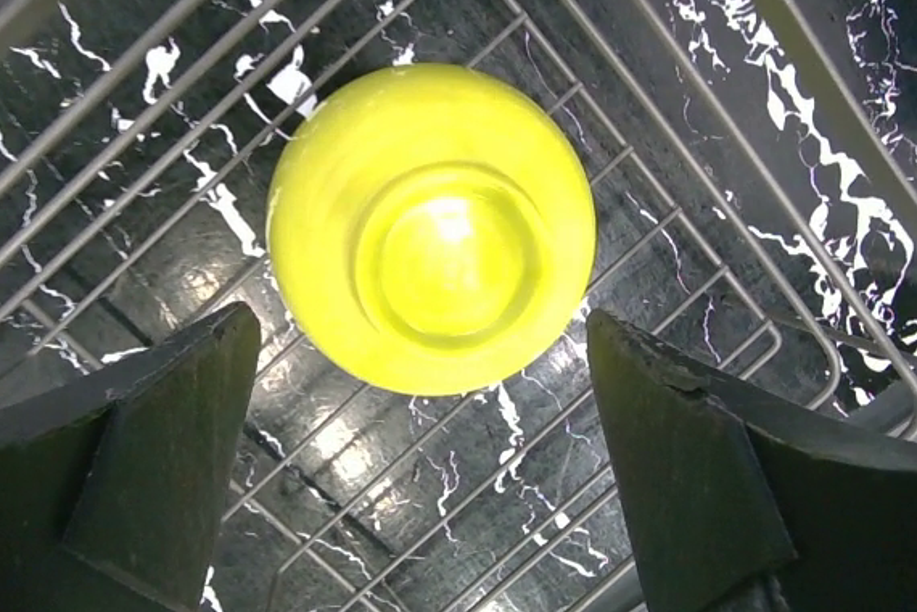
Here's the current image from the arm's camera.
**Quick check: fingertips to the yellow-green bowl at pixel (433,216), along the approach axis, how far in centimetres?**
2.7 centimeters

**How much do the fingers need to go left or right to get in line with the yellow-green bowl in centimetres?**
0.2 centimeters to the right

